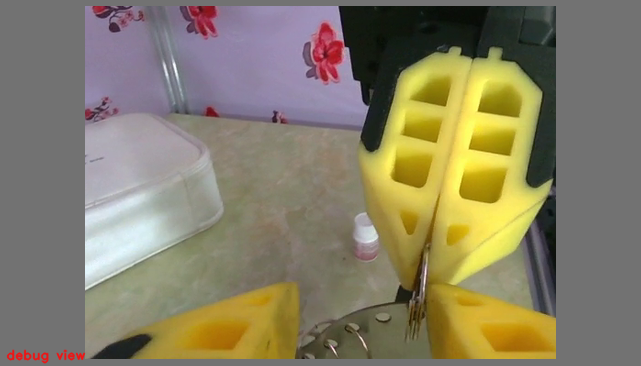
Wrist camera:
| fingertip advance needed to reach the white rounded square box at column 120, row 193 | 23.5 cm. |
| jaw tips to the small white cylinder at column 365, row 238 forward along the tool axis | 23.0 cm. |
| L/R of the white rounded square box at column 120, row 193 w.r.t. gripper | Left. |
